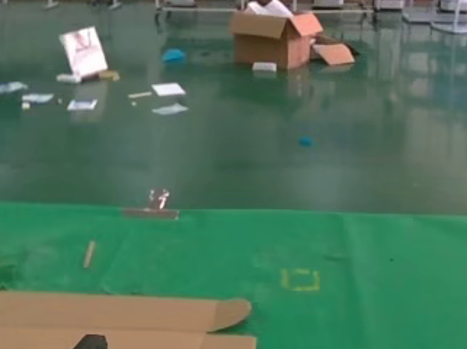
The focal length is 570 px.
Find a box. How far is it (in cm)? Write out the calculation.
Location: (278, 39)
Opposite edges: (235, 38), (311, 42)
Size in pixels = sqrt((311 - 235)^2 + (42 - 38)^2) = 76 px
True size: about 56.7 cm
Distance from the camera = focal length * true size / size in pixels = 570 * 56.7 / 76 = 425.2 cm
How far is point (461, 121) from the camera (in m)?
3.461
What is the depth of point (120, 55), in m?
4.418
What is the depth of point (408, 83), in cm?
415.9
